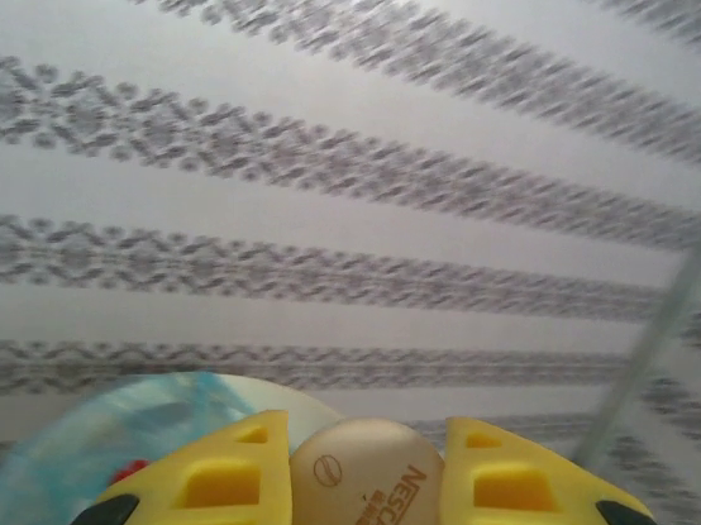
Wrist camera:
- Quick one: depth of the spot at (261, 44)?
[A] 7.2 inches [B] 11.3 inches [C] 17.7 inches
- [C]
- Which is at a greater distance from the camera, the spot at (458, 41) or the spot at (490, 351)?
[A] the spot at (490, 351) [B] the spot at (458, 41)
- [A]
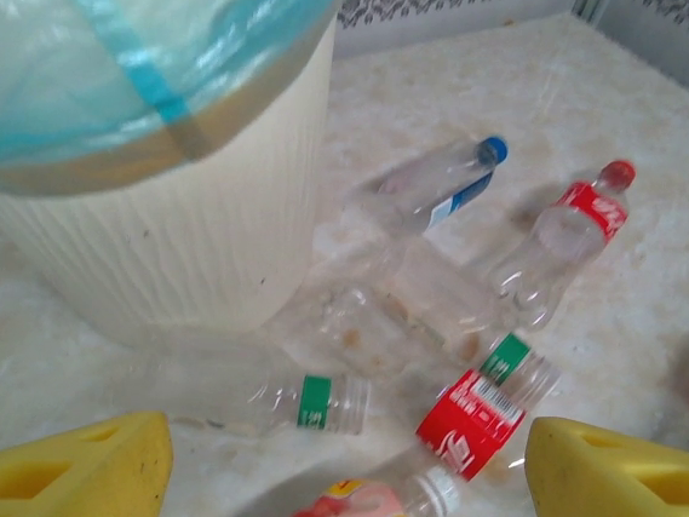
- Quick one: depth of the blue-cap bottle at pixel (432, 188)?
[A] 12.2 inches [B] 18.9 inches
- [B]
- Which is at a greater distance from the camera, the red-cap bottle at pixel (566, 230) or the red-label bottle at pixel (481, 406)?
[A] the red-label bottle [B] the red-cap bottle
- [B]
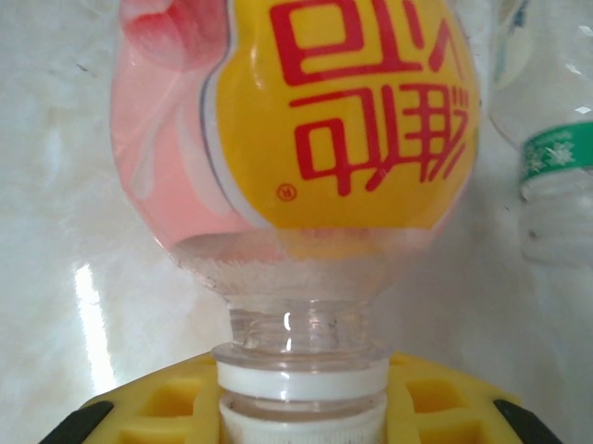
- Quick one: depth of the spot at (574, 410)?
[A] 12.0 inches [B] 5.7 inches
- [B]
- Which is at a greater distance from the camera, the spot at (328, 326) or the spot at (21, 259)?
[A] the spot at (21, 259) [B] the spot at (328, 326)
- [A]
